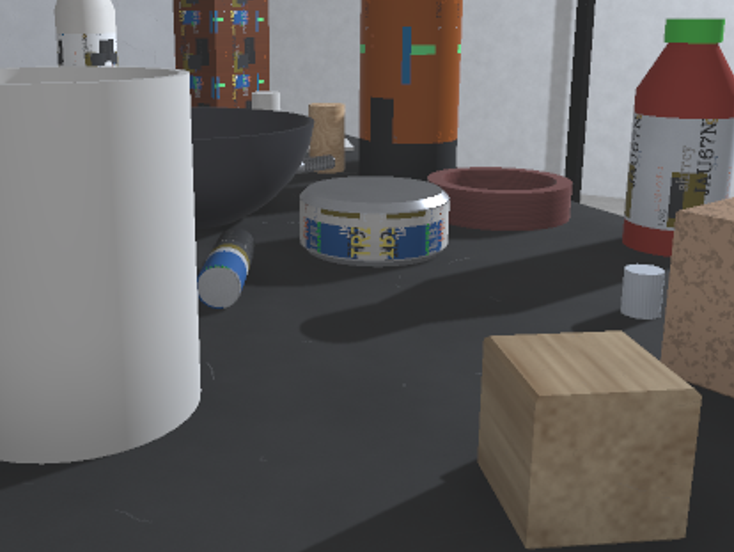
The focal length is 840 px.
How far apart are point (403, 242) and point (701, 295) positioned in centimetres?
17.3

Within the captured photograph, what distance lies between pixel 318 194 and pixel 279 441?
216mm

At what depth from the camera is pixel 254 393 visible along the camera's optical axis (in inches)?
11.76

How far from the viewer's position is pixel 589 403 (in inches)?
8.12

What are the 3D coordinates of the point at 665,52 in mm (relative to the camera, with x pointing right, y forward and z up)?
(165, 467, 124)

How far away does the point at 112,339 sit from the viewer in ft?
0.805

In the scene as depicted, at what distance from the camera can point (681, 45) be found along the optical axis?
1.507 ft

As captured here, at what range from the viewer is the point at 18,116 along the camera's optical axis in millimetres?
218

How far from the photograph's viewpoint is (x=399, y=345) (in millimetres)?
345

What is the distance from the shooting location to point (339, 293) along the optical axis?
15.98 inches

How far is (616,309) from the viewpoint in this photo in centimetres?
39.2

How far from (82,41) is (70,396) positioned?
2.137ft

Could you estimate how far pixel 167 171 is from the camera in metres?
0.249

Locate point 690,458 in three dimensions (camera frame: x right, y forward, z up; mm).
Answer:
(80, 215, -45)

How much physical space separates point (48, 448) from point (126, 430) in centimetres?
2.3

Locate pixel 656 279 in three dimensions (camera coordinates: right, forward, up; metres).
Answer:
(0.127, 0.375, -0.001)
